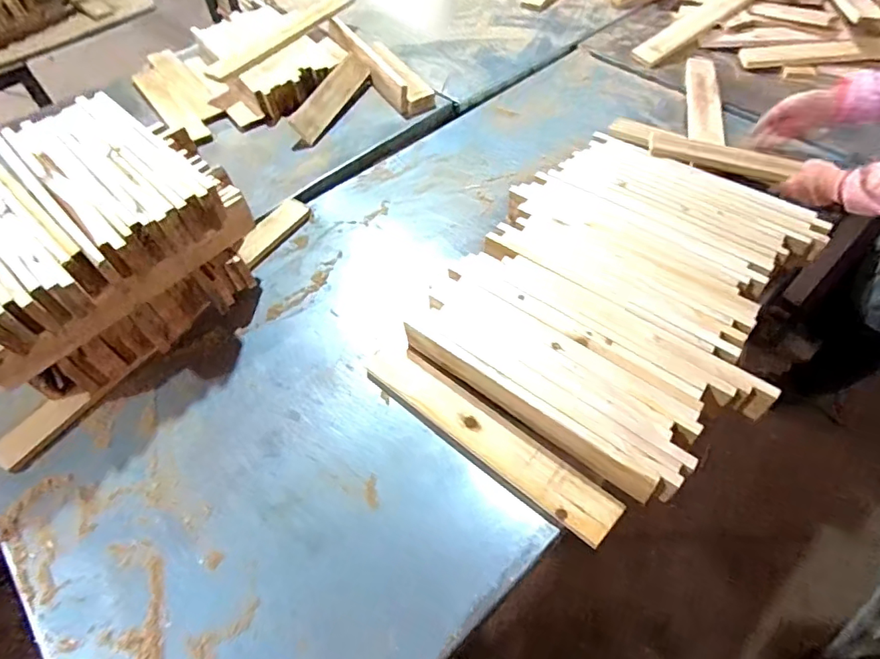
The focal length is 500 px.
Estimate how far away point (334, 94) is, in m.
1.373
